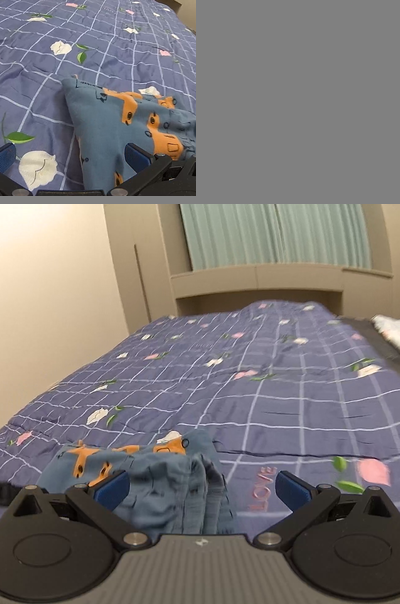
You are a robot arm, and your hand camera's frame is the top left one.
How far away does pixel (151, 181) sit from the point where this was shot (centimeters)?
7.1
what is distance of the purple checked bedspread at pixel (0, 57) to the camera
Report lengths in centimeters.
24.5
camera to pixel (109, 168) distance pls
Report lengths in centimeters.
14.1
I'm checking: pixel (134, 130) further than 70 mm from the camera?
Yep
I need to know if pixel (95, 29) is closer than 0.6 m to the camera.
Yep
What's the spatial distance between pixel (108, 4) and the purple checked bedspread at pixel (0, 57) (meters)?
0.601
